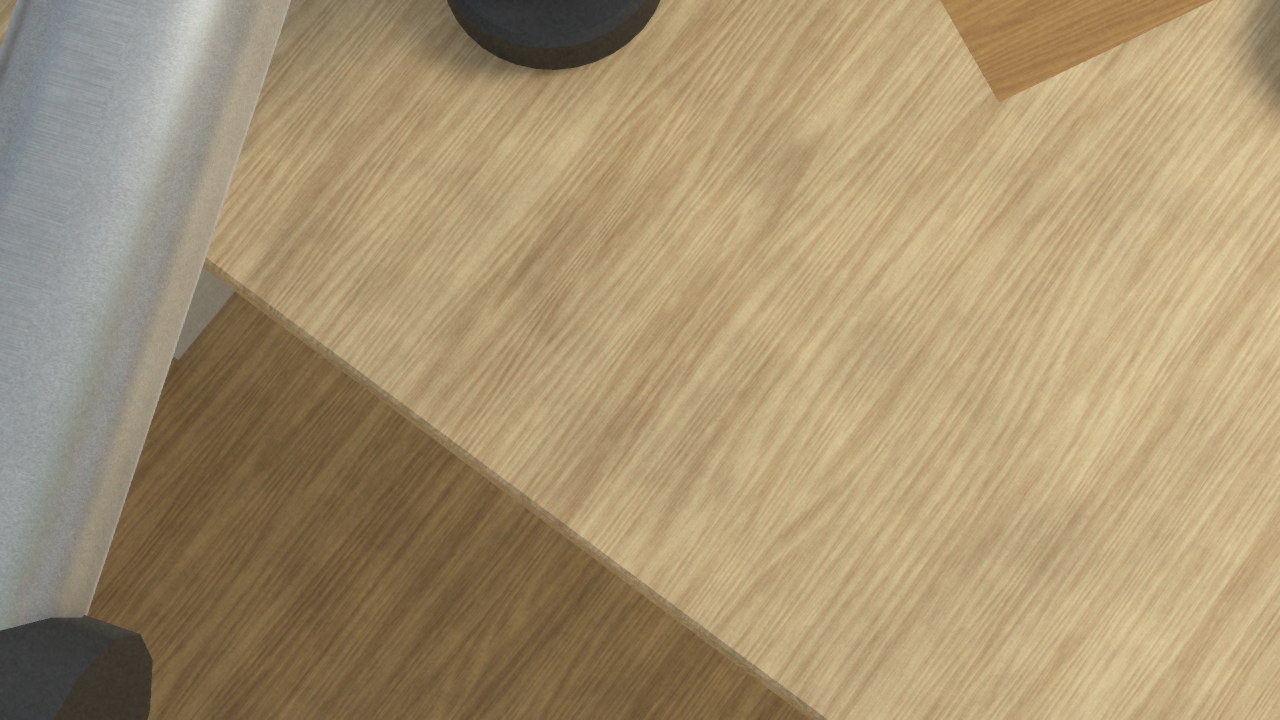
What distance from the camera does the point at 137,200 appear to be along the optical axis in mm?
538

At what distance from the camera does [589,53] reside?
1.048 m

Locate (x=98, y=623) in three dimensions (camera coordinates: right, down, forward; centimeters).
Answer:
(-13.9, 6.8, 55.0)

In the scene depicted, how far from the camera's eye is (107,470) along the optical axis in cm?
54.5

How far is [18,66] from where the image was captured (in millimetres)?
543

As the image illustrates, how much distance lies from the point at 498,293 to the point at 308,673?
66.2cm

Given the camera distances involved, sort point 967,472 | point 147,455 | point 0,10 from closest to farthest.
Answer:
point 967,472, point 0,10, point 147,455

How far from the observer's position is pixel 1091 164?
1040 mm

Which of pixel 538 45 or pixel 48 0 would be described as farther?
pixel 538 45

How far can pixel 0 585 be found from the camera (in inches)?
20.70

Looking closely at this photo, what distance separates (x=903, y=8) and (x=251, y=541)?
78.2 cm

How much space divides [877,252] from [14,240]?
0.570m

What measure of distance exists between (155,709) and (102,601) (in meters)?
0.094

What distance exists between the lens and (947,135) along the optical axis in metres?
1.047

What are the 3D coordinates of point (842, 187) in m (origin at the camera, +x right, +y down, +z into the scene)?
(0.099, -0.084, 1.042)

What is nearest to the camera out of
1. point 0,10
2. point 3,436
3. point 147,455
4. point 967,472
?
point 3,436

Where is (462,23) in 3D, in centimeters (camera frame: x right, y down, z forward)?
(-8.8, -16.6, 105.8)

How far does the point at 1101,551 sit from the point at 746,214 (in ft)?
0.762

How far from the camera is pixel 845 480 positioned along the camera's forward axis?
100.4 centimetres

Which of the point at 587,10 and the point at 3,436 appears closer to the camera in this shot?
the point at 3,436

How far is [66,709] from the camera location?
0.516 m

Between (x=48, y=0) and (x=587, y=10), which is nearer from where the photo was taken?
(x=48, y=0)
